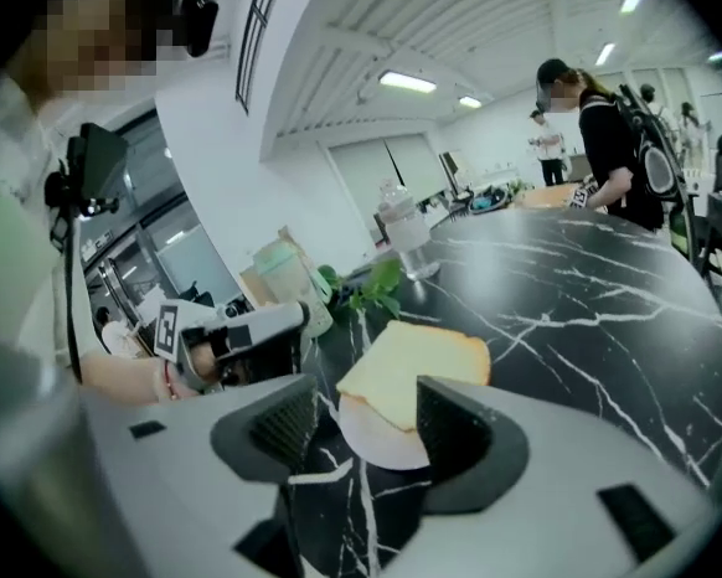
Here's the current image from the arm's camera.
Q1. Between pixel (340, 370) and pixel (253, 150), which is at greater depth?
A1. Pixel (253, 150)

Q2. Can you tell how far pixel (264, 176) is from the camera? Give it in cm.
A2. 241 cm

Q3. Taking 130 cm as the threshold, is pixel (494, 129) beyond it from the camera?
A3. Yes

Q4. Camera-to-pixel (230, 197) range? Give it in cm.
A4. 223 cm

Q5. How much distance lies between pixel (496, 148) and pixel (494, 129), point to point? Give it in cm.
A5. 49 cm

